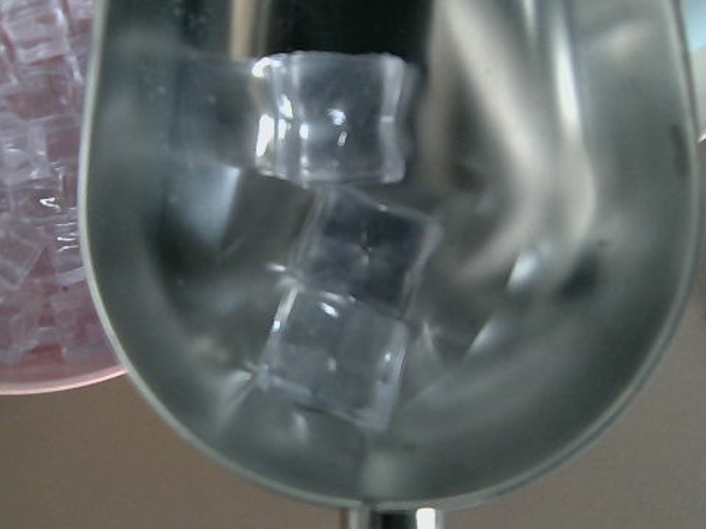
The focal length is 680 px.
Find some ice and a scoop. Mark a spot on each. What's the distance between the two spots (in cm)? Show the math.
Ice: pixel (335, 351), depth ≈ 12.7 cm
Scoop: pixel (551, 164), depth ≈ 14.3 cm
Difference in the image plane ≈ 5.9 cm
Depth difference = 14.3 − 12.7 = 1.6 cm
Total distance = √(difference in the image plane² + depth difference²) = √(5.9² + 1.6²) = 6.1 cm
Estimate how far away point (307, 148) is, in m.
0.14
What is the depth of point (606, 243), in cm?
14.1
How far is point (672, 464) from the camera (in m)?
0.34
